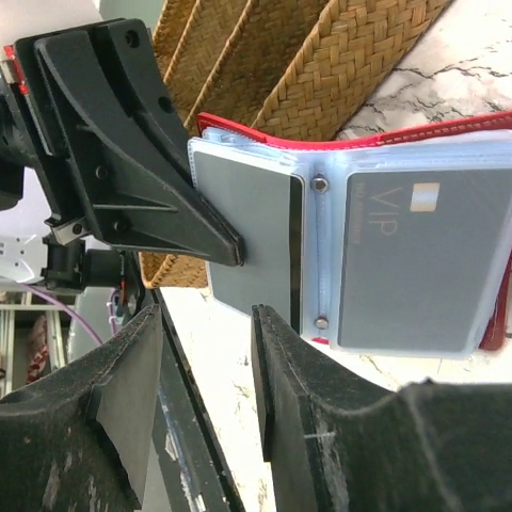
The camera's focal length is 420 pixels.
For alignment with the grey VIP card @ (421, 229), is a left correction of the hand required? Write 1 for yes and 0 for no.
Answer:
0
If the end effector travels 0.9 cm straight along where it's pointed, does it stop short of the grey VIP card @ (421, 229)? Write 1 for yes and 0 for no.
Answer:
1
